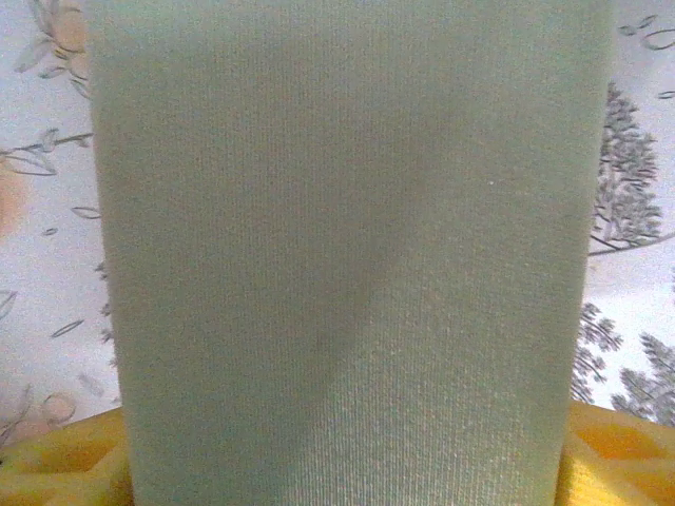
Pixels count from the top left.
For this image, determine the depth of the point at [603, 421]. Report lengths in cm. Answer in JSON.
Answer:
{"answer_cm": 7.2}
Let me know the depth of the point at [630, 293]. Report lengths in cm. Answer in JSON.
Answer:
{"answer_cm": 11.8}
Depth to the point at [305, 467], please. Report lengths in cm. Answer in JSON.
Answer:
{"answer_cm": 5.6}
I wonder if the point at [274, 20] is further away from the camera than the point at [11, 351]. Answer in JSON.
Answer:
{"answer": false}
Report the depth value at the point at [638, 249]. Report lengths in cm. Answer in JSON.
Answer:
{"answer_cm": 11.5}
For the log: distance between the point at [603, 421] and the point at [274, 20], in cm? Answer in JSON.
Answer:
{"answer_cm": 8.2}
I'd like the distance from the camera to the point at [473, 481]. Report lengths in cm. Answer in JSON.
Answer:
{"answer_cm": 5.7}
